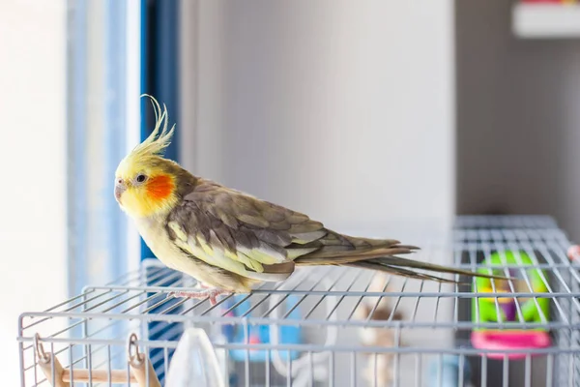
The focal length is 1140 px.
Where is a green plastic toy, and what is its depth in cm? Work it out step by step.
Location: (510, 307)
Opposite edges: (508, 356), (512, 252)
Span in pixels = sqrt((512 - 508)**2 + (356 - 252)**2) = 104 px
Real span ~ 10.5 cm
Distance from the camera = focal length * real span / span in pixels = 1140 * 10.5 / 104 = 115.1 cm
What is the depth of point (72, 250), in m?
0.910
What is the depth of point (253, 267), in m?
0.649
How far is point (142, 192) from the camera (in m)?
0.644
